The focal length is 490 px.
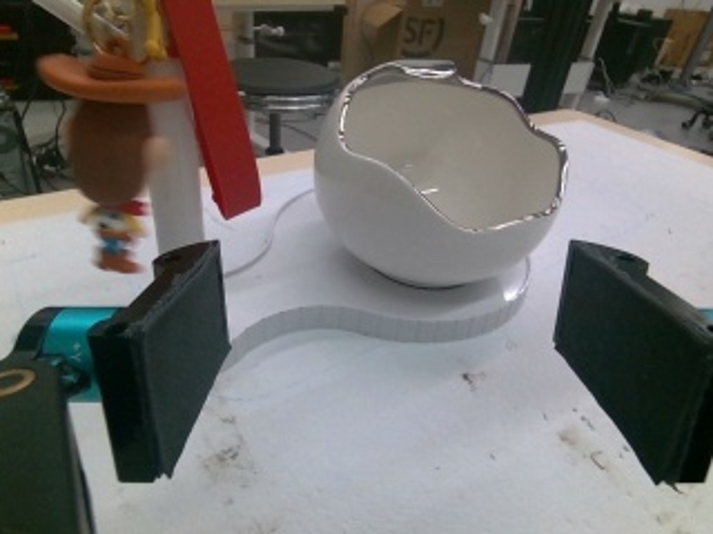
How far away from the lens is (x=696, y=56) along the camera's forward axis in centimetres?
357.5

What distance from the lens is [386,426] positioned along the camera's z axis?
0.688 ft

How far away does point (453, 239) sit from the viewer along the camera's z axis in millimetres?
220

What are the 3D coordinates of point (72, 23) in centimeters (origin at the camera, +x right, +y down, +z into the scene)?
(-8.9, -7.7, 14.9)

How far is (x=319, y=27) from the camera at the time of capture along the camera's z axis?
258.8cm

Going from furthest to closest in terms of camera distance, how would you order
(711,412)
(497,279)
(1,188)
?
(1,188) > (497,279) > (711,412)

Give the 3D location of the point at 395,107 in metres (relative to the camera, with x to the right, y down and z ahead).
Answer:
(0.022, -0.093, 0.281)

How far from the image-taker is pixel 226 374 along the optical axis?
22.2 centimetres

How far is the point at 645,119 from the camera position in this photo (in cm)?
318.1

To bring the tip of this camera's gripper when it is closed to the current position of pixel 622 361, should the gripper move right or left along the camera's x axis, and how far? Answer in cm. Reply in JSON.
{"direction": "right", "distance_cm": 3.9}

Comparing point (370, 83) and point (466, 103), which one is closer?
point (370, 83)

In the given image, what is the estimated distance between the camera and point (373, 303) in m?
0.26

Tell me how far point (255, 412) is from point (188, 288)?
0.448 ft

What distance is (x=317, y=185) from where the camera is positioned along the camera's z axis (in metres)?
0.26

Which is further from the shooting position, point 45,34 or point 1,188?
point 45,34

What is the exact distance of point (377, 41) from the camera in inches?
99.73

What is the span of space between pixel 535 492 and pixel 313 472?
8.8cm

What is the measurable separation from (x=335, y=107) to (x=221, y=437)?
165 millimetres

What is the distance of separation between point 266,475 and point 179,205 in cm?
11.0

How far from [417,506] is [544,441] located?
0.225 feet

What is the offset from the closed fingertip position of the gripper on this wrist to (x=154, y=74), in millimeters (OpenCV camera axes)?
(-68, -65, 28)

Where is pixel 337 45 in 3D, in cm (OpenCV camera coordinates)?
(-10.8, -123.5, 268.7)

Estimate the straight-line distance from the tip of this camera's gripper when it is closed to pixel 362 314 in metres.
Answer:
0.14

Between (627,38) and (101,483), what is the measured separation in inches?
165.93

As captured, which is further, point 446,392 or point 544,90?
point 544,90

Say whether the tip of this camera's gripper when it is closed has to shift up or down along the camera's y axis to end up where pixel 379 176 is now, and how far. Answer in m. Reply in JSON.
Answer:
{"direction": "up", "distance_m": 0.048}

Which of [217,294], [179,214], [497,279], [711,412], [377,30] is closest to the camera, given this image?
[711,412]
